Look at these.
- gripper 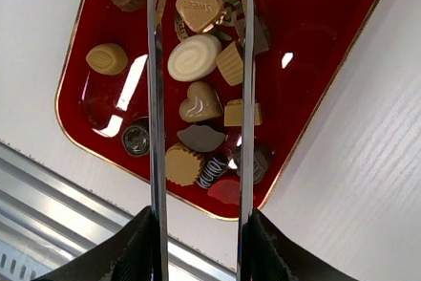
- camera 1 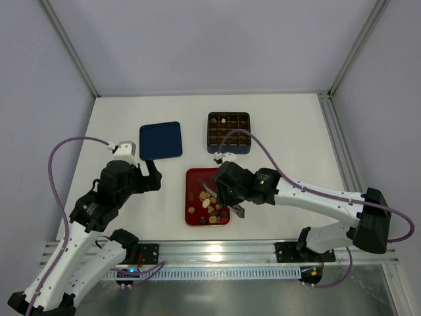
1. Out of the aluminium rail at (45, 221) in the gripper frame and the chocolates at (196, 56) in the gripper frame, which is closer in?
The chocolates.
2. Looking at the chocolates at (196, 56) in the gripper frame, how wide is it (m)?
0.026 m.
